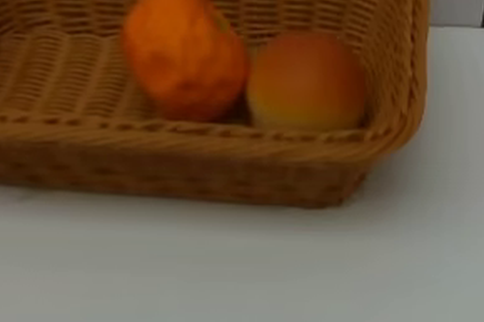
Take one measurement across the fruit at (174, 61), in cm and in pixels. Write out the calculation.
Actual span ≈ 5.4 cm
Opposite edges: (142, 86), (225, 22)
Span in pixels = √((225 - 142)² + (86 - 22)²) = 105 px
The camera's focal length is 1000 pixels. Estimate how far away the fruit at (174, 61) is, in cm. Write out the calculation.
Distance from the camera = focal length × actual span / span in pixels = 1000 × 5.4 / 105 = 51.4 cm
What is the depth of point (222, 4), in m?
0.582
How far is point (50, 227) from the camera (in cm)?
49.5
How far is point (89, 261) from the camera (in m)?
0.479
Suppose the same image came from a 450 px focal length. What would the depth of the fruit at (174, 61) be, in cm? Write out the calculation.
Distance from the camera = focal length × actual span / span in pixels = 450 × 5.4 / 105 = 23.1 cm
